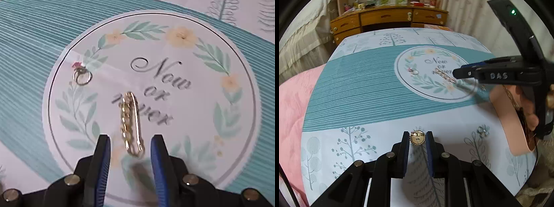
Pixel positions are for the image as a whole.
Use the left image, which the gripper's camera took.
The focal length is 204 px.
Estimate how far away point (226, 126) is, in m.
0.156
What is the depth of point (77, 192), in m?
0.073
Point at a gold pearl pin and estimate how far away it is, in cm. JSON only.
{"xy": [131, 123], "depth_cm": 16.6}
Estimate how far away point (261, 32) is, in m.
0.201
